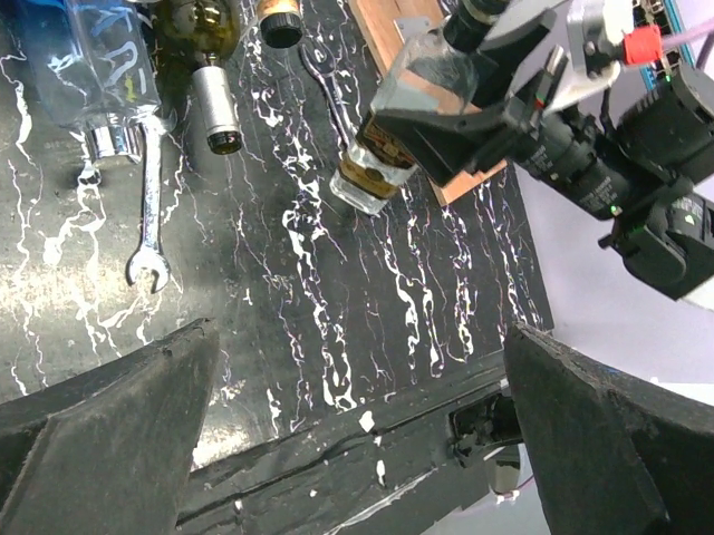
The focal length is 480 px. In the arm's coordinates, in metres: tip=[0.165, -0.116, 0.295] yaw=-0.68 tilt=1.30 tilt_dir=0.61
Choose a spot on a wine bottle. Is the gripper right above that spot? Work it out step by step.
Wine bottle: at (286, 33)
Going straight down, the gripper lands at: (86, 383)
Offset right in the picture: about 0.044 m
Offset up in the picture: about 0.229 m
Picture right, in the arm's axes = (cos(yaw), sin(yaw)) = (cos(-0.68), sin(-0.68)) = (0.778, -0.629)
Picture up, in the arm's axes = (-sin(yaw), cos(yaw)) = (0.629, 0.778)
Move = offset right * picture right + offset up * picture up = 0.044 * (0.778, -0.629) + 0.229 * (0.629, 0.778) = (0.178, 0.150) m
New position = tip + move = (0.165, -0.116) + (0.178, 0.150) = (0.343, 0.034) m
Length of the move = sqrt(0.178^2 + 0.150^2) = 0.233 m
Lined up (within 0.02 m)? 0.233 >= 0.02, so no
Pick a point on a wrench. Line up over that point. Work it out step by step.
Wrench: at (147, 259)
Going straight down, the gripper lands at: (86, 383)
Offset right in the picture: about 0.029 m
Offset up in the picture: about 0.101 m
Picture right, in the arm's axes = (cos(yaw), sin(yaw)) = (cos(-0.68), sin(-0.68)) = (0.778, -0.629)
Picture up, in the arm's axes = (-sin(yaw), cos(yaw)) = (0.629, 0.778)
Move = offset right * picture right + offset up * picture up = 0.029 * (0.778, -0.629) + 0.101 * (0.629, 0.778) = (0.086, 0.060) m
New position = tip + move = (0.165, -0.116) + (0.086, 0.060) = (0.251, -0.056) m
Length of the move = sqrt(0.086^2 + 0.060^2) = 0.105 m
Lined up already (within 0.02 m)? 0.105 >= 0.02, so no
